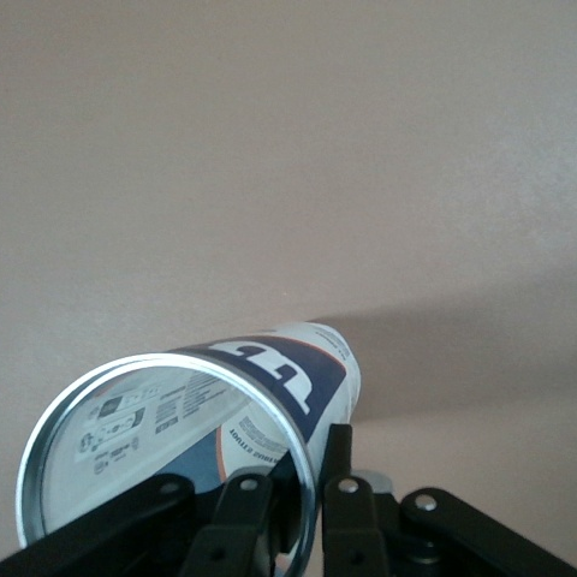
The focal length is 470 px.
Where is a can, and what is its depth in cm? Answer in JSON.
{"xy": [206, 411], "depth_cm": 20.0}
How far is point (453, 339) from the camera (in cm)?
31.4
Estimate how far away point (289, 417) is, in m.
0.123
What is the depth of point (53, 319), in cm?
33.8
